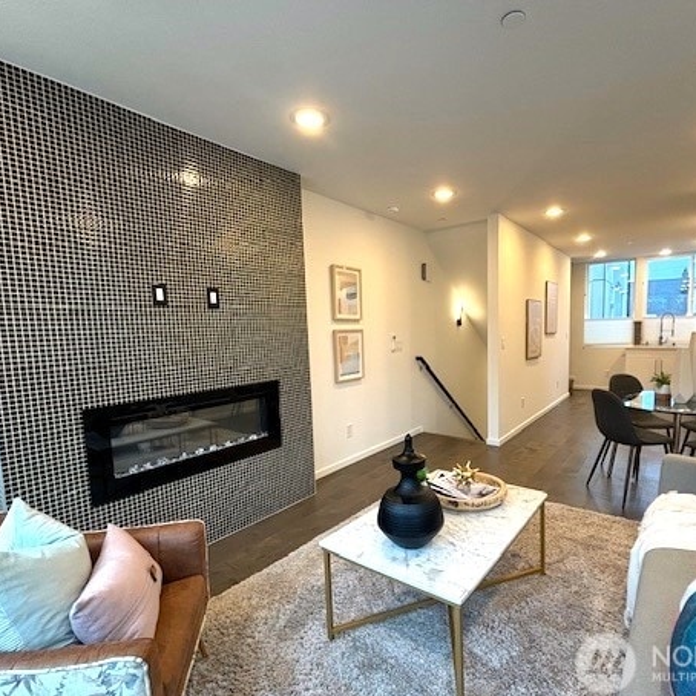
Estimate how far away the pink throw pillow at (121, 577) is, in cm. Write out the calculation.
Edges: (114, 524), (114, 642)
Physical size ≈ 34.1 cm
Size in the image = 642 − 524 = 118 px
Focal length ≈ 400 px
Depth = focal length × physical size / size in the image = 400 × 34.1 / 118 = 115.6 cm
